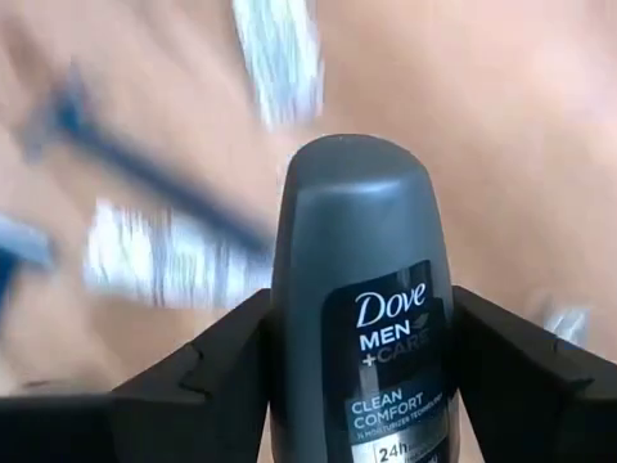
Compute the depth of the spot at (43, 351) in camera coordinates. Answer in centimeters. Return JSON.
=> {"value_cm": 20.5}
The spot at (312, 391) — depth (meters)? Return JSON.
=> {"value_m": 0.078}
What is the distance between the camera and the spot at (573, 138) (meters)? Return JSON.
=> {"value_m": 0.156}
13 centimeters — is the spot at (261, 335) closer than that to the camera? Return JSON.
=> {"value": true}
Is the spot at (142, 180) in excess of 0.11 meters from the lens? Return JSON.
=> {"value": true}
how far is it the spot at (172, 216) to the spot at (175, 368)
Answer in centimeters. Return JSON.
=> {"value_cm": 13.0}
